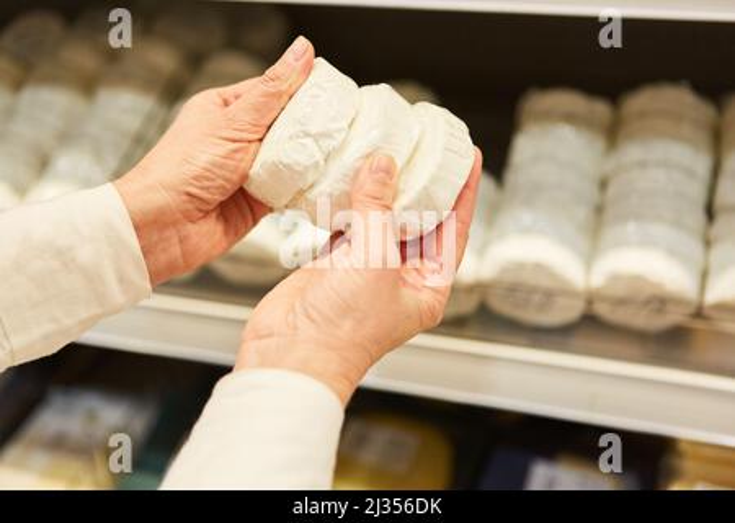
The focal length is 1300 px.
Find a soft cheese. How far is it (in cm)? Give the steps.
Position in the image: (304, 136)
Opposite edges: (263, 201), (342, 74)
Span in the image = √((342 - 263)² + (201 - 74)²) = 150 px
Real span ≈ 6.5 cm
Depth = focal length · real span / span in the image = 1300 · 6.5 / 150 = 56.3 cm
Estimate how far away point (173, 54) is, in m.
0.785
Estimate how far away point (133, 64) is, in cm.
77.2
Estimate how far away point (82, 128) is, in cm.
74.5
